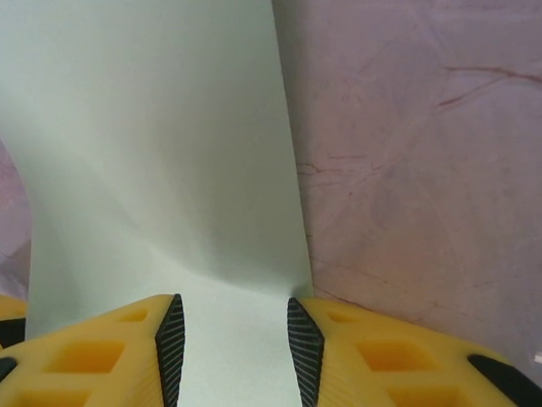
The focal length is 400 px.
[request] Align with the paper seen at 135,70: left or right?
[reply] Left
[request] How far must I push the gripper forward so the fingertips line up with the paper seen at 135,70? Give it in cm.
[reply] 1.4 centimetres
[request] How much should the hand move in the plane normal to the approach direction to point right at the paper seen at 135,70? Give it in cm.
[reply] 2.1 centimetres left and 5.3 centimetres up
